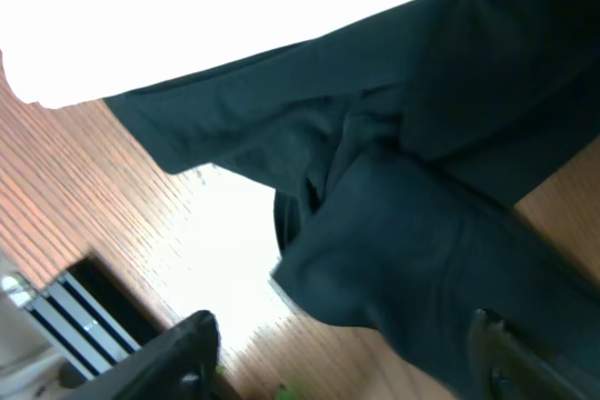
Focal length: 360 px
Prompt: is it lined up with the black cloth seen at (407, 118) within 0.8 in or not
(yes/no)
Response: no

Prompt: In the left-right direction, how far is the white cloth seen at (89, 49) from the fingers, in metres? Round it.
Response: 0.15 to the left

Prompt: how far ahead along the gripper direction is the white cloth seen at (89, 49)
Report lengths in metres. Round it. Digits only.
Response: 0.16

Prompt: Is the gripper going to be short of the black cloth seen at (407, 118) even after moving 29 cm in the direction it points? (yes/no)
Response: no

